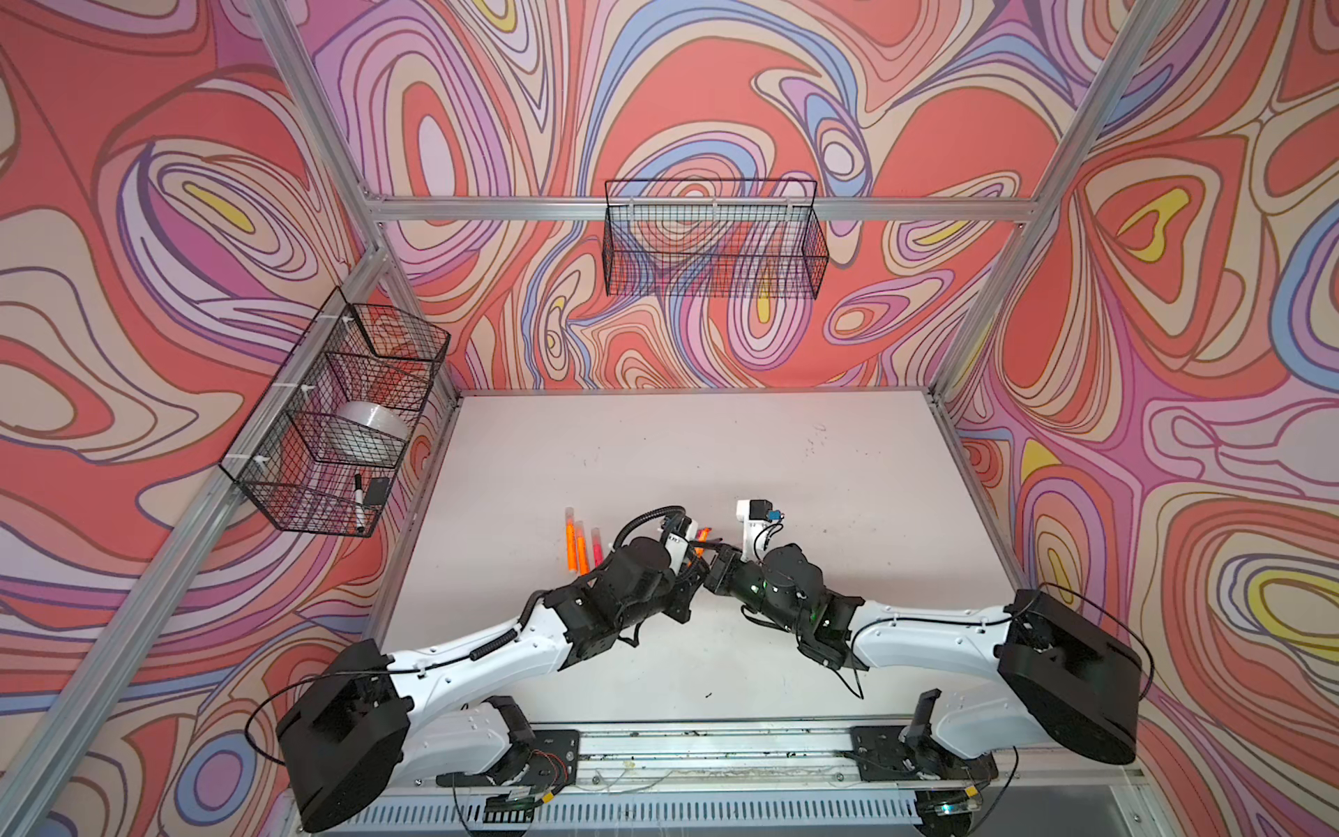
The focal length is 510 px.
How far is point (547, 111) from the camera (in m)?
0.828
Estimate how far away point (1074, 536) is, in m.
0.863
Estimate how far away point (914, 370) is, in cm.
126.7
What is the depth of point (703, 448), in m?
1.127
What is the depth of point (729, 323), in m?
1.156
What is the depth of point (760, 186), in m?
0.931
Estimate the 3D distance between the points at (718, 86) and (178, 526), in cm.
93.8
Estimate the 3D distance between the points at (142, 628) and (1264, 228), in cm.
128.1
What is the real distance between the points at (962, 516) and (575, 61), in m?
1.070
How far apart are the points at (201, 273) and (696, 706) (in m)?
0.873
